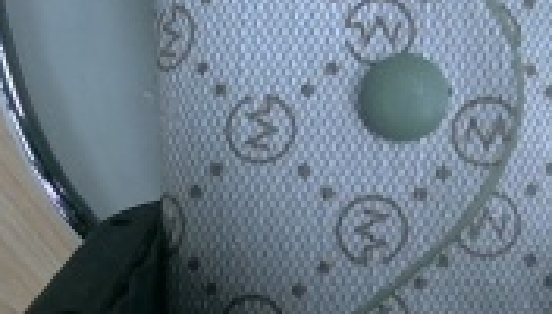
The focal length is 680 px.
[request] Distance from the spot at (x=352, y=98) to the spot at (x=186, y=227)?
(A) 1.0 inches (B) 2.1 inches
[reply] A
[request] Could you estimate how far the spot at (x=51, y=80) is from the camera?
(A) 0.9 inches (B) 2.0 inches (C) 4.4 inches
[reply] C
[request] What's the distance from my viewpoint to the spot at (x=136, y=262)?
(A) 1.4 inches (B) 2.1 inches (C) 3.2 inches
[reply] C
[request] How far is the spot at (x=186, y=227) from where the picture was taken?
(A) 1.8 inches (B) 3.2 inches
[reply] B
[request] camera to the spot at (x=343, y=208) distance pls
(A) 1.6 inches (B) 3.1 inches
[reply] B
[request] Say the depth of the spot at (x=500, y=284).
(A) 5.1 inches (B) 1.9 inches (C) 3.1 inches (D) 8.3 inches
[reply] C
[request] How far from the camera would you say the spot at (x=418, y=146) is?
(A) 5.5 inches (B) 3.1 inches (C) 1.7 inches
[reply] B
